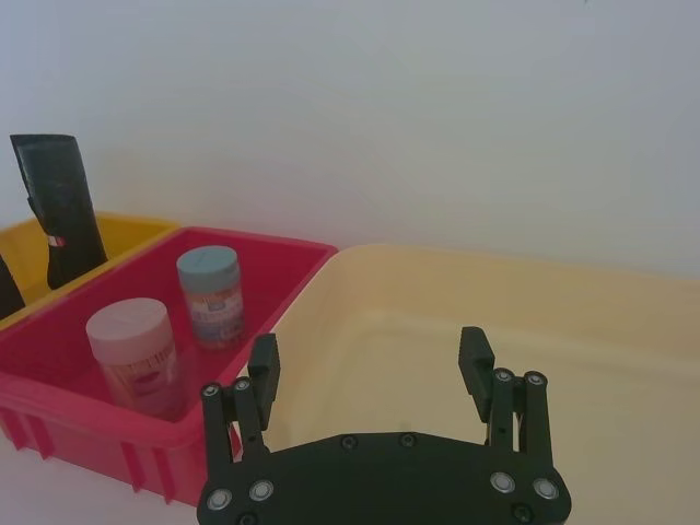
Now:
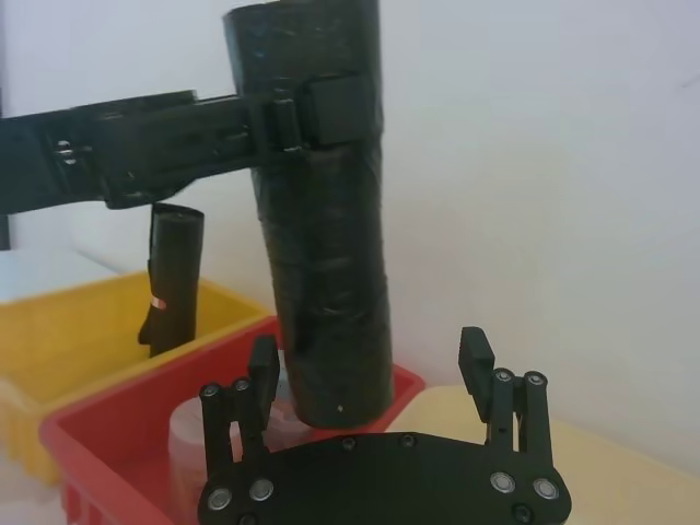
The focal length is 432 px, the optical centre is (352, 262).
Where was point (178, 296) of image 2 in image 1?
[75, 229]
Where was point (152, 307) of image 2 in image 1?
[51, 248]
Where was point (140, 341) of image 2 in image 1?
[48, 282]
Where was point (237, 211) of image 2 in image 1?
[117, 134]
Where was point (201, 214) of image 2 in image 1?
[72, 138]
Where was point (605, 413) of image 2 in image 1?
[495, 239]
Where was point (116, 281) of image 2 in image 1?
[3, 232]
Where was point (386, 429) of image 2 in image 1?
[301, 290]
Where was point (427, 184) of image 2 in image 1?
[296, 58]
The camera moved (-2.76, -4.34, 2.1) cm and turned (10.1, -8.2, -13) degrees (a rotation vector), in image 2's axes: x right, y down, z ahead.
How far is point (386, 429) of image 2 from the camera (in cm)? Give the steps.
In image 1: (301, 290)
Lens distortion: small
With the camera's turn undone = (301, 290) rotated by (-10.1, 8.2, 13) degrees = (348, 362)
Shift in y = 362 - 429 = -67 px
Pixels from centre = 362 - 262 = 100 px
Depth = (focal length * move down - pixels from centre * move ahead) / shift = (432 * (-4.34) - 100 * 2.1) / (-67) = (-1874.88 - 210) / (-67) = -2084.88 / (-67) = 31.1 cm
